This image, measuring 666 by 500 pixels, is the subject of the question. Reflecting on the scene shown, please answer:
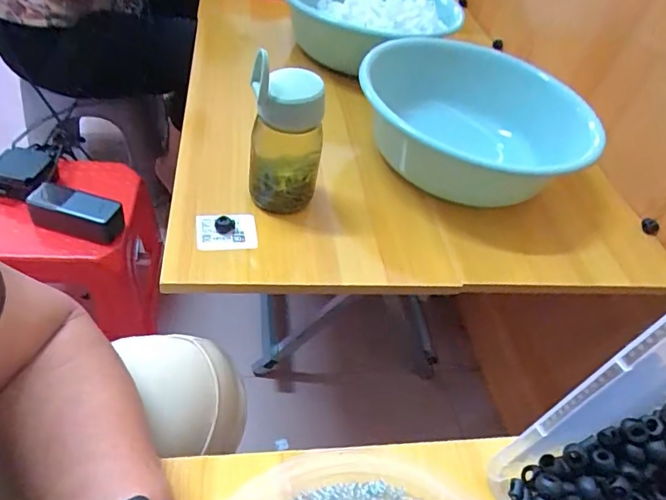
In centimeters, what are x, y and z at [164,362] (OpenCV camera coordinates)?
(-14.2, 9.5, 40.6)

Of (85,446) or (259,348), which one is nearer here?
(85,446)

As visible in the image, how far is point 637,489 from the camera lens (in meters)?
0.333

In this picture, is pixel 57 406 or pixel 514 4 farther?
pixel 514 4

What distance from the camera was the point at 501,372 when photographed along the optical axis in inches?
38.12

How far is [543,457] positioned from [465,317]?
1.813 ft

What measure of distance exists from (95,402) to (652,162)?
809 mm

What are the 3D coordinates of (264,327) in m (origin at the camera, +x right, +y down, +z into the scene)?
(-0.120, 0.136, 0.848)

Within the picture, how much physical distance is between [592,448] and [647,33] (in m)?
0.529

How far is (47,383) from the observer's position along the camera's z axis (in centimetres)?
28.6

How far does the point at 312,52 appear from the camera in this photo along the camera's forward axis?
0.910m

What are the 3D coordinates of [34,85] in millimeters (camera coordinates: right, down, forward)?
(-522, -286, 844)

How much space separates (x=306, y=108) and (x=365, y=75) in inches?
11.82

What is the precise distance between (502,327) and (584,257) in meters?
0.360

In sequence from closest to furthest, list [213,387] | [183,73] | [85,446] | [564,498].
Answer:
1. [85,446]
2. [564,498]
3. [213,387]
4. [183,73]

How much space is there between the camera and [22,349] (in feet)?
0.958

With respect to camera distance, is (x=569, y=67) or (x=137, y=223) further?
(x=137, y=223)

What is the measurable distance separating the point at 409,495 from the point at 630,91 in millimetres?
620

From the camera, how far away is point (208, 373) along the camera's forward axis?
1.323 ft

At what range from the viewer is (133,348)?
1.339 feet

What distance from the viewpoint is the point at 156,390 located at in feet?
1.325

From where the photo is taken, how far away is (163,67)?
2.784ft

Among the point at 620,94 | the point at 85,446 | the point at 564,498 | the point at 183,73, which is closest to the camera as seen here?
the point at 85,446
